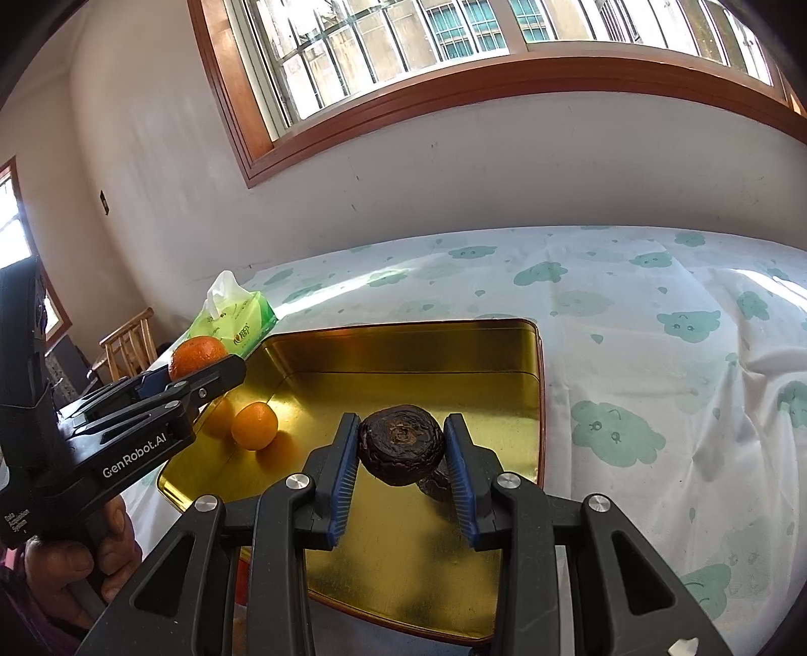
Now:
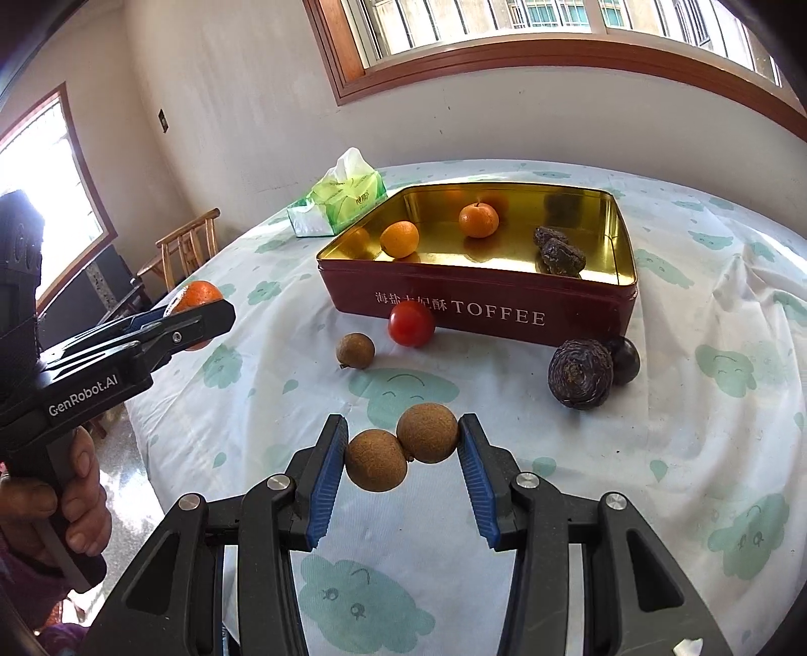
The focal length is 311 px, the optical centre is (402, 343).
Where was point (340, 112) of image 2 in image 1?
[252, 194]
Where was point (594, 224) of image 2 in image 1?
[513, 363]
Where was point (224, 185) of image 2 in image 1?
[164, 272]
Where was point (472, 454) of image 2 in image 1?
on the gripper
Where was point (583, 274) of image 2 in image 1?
hidden
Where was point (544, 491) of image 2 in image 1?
on the gripper
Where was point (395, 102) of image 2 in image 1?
[302, 179]
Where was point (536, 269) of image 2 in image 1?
hidden
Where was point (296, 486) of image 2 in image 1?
on the gripper
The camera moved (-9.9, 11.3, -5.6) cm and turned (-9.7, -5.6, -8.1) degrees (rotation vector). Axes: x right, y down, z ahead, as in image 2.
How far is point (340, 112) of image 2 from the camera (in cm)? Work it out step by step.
Same point in image 1: (252, 194)
Lens distortion: too large to triangulate
Estimated depth: about 76.6 cm
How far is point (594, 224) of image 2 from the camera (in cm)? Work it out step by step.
Same point in image 1: (513, 363)
Lens distortion: too large to triangulate
Estimated depth: about 25.8 cm
